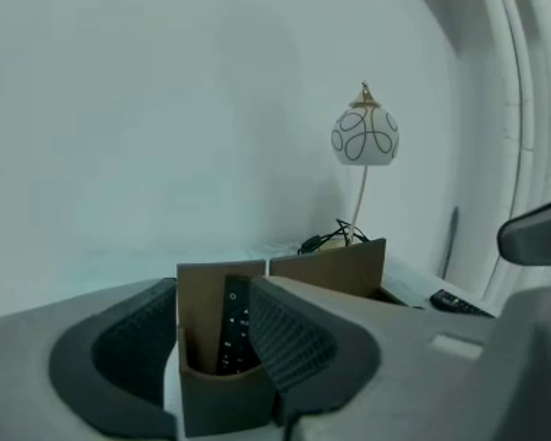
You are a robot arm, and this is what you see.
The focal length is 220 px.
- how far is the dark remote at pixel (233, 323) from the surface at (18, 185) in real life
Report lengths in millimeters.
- 634 mm
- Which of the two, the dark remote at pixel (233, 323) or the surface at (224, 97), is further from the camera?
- The surface at (224, 97)
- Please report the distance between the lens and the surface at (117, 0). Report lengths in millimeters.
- 268 mm
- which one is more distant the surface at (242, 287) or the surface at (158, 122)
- The surface at (158, 122)
